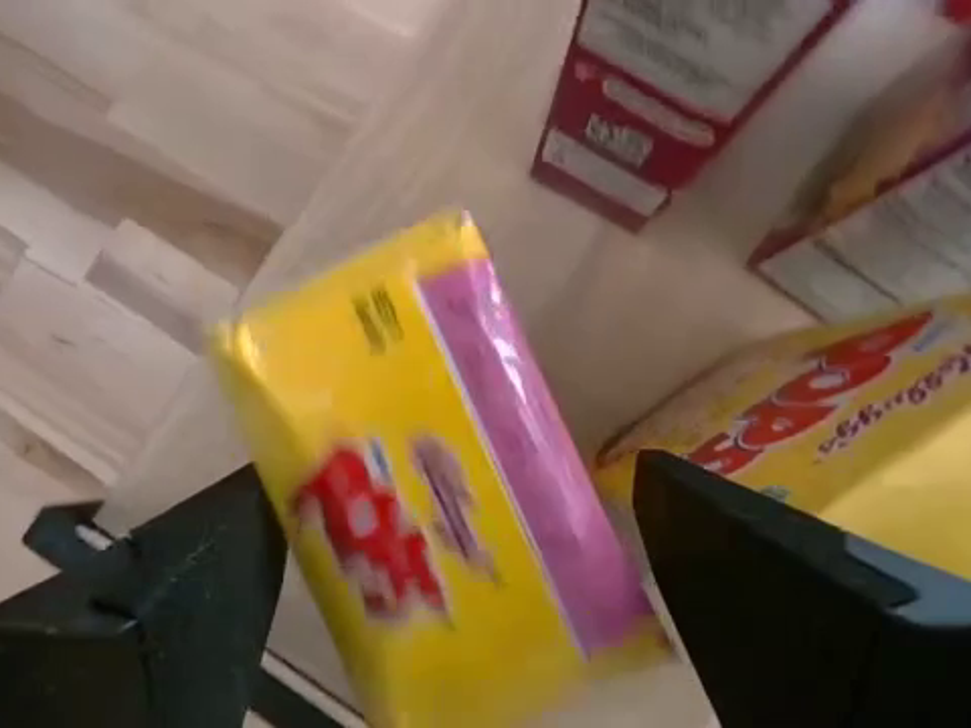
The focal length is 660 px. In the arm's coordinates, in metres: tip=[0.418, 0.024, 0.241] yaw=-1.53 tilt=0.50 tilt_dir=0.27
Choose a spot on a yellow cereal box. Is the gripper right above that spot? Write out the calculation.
Yellow cereal box: at (427, 476)
Spot straight below the gripper: (472, 477)
Error right in the image: about -0.005 m
Error up in the image: about 0.001 m
Image right, in the arm's axes = (cos(yaw), sin(yaw)) = (cos(-1.53), sin(-1.53)) = (0.041, -0.999)
Image up, in the arm's axes = (-sin(yaw), cos(yaw)) = (0.999, 0.041)
Move = error right * image right + error up * image up = -0.005 * (0.041, -0.999) + 0.001 * (0.999, 0.041) = (0.001, 0.005) m
Goal = tip + move = (0.418, 0.024) + (0.001, 0.005) = (0.419, 0.029) m
Distance to move = sqrt(0.001^2 + 0.005^2) = 0.005 m
Lined up (within 0.02 m)? 0.005 < 0.02, so yes
